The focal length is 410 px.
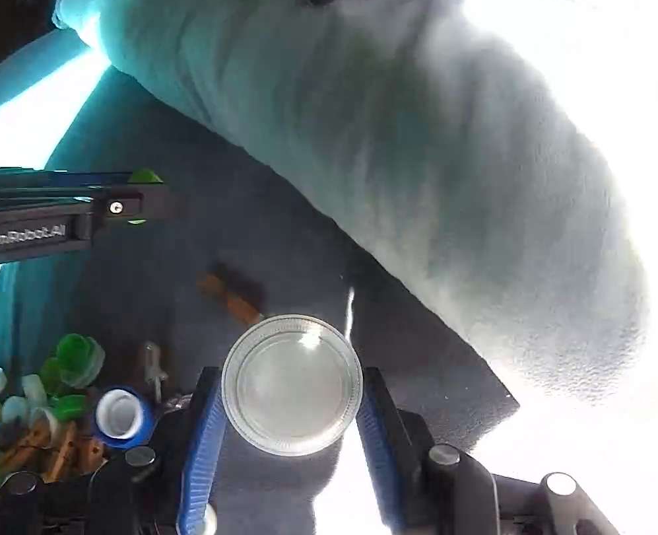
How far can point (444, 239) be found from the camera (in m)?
0.182

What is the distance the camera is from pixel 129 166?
1.221 ft

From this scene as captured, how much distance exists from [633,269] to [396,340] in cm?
13.9

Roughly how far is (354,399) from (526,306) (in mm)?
87

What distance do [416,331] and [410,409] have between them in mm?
46

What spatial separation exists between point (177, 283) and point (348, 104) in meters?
0.180

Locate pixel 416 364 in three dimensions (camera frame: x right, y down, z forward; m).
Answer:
(0.050, 0.054, 0.223)

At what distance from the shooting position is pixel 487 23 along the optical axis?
203mm

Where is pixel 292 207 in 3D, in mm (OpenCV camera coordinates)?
(-26, -44, 297)

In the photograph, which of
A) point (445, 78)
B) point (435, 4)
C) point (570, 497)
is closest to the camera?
point (570, 497)

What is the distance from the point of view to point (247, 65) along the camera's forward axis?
247 millimetres

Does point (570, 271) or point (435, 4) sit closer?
point (570, 271)

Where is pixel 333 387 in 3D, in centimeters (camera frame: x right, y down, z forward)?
(0.2, 4.0, 13.4)

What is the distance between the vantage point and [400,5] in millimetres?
217

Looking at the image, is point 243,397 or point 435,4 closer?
point 243,397

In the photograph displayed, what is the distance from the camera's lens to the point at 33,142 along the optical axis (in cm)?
46.7

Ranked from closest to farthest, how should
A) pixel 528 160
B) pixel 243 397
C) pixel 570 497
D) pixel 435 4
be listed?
1. pixel 570 497
2. pixel 243 397
3. pixel 528 160
4. pixel 435 4

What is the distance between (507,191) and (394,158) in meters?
0.057

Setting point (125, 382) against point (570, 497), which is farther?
point (125, 382)

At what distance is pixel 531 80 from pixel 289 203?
0.191 metres

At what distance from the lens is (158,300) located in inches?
11.13

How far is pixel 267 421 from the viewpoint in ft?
0.432

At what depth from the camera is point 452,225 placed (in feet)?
0.580
